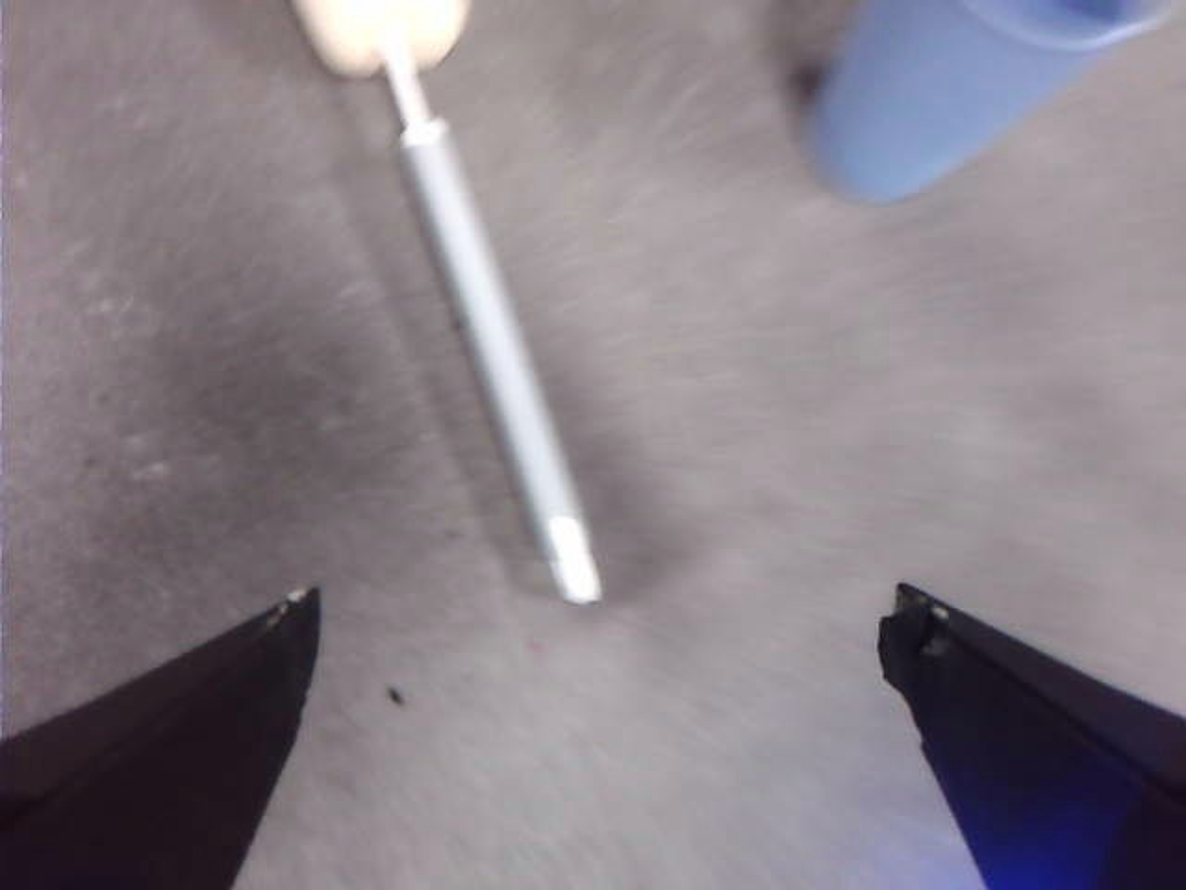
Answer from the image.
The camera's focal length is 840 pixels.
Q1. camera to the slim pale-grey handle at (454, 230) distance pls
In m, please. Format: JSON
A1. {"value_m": 0.280}

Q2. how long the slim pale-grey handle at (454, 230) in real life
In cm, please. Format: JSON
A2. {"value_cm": 16.8}

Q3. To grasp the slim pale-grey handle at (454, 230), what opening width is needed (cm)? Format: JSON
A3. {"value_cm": 1.9}

